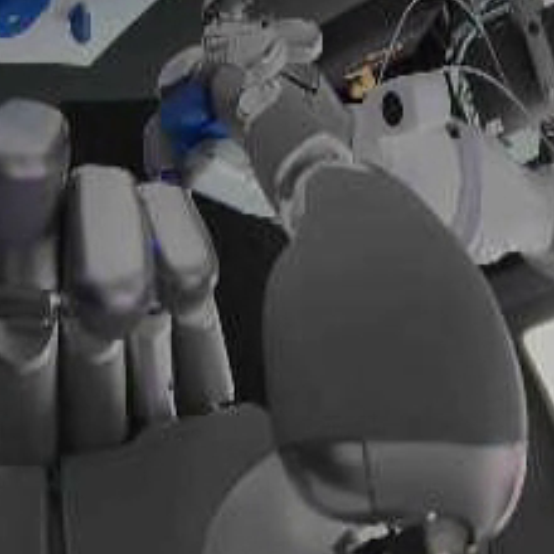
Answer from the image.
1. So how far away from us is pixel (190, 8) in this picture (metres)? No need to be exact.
Approximately 0.33 m.
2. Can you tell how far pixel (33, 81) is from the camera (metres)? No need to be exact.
That's 0.29 m.
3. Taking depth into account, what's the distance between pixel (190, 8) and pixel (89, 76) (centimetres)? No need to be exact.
I'd say 15 cm.
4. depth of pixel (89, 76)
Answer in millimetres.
It's roughly 360 mm from the lens.
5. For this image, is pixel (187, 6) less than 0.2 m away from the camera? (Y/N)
N
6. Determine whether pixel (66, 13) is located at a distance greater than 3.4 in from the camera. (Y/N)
Y
